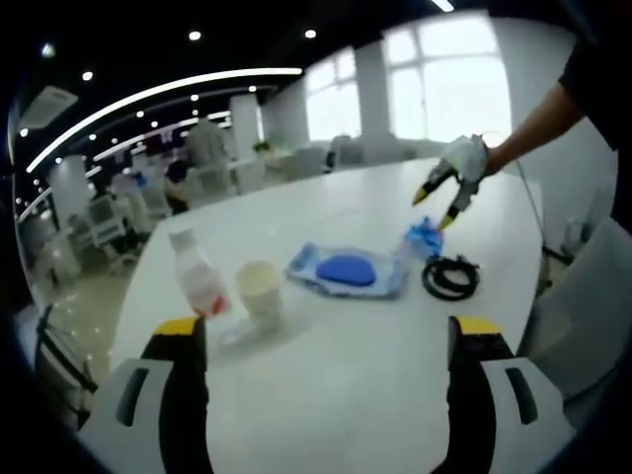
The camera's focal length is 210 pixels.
[request] distance camera the spot at pixel (434,124)
[reply] Measured from the camera, the spot at pixel (434,124) is 211.9 centimetres away.
[request] farther from camera: the spot at pixel (500,188) or the spot at pixel (467,311)?
[reply] Of the two, the spot at pixel (500,188) and the spot at pixel (467,311), the farther is the spot at pixel (500,188).
[request] Quick one: depth of the spot at pixel (425,341)?
[reply] The distance between the lens and the spot at pixel (425,341) is 23.0 centimetres.
[request] From where this photo was taken, how far away is the spot at pixel (366,228)?
[reply] Along the camera's viewing axis, the spot at pixel (366,228) is 55.6 centimetres out.
[request] Is the spot at pixel (389,185) more in the foreground than the spot at pixel (258,137)? True or false?
[reply] True
[request] Q: distance between the spot at pixel (258,137) and the spot at pixel (389,185)?
[reply] From the spot at pixel (258,137) to the spot at pixel (389,185) it is 526.9 centimetres.
[request] I need the actual distance from the spot at pixel (500,188) to the spot at pixel (366,228), not the on-screen one.
[reply] The vector from the spot at pixel (500,188) to the spot at pixel (366,228) has a length of 95.0 centimetres.
